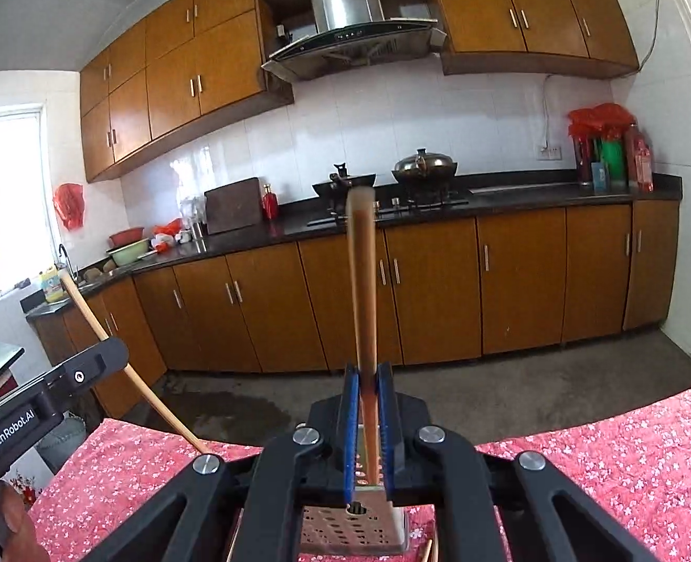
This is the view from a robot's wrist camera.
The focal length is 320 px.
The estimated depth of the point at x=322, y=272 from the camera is 1.40 m.
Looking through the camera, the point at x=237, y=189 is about 1.90 m away.
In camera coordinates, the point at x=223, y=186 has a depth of 1.91 m.
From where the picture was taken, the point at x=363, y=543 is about 0.22 m away.
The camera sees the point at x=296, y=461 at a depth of 0.07 m.
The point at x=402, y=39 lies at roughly 1.20 m from the camera.
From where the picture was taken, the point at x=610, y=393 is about 0.96 m away.
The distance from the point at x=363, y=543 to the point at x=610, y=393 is 1.34 m.
